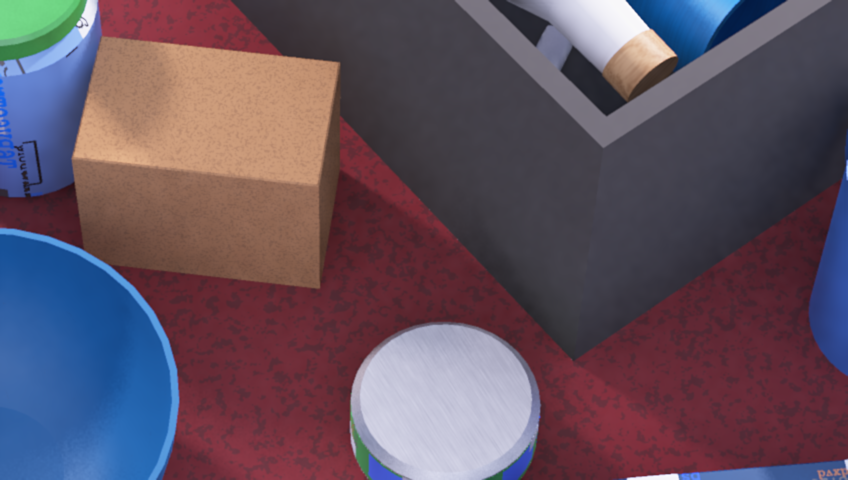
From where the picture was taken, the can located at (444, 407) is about 1.21 meters away.
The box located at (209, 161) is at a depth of 1.22 meters.
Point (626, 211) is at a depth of 1.19 meters.
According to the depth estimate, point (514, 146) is 1.20 meters from the camera.
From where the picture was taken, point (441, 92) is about 1.23 meters away.
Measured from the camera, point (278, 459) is 1.23 meters away.
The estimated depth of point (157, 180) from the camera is 1.23 meters.
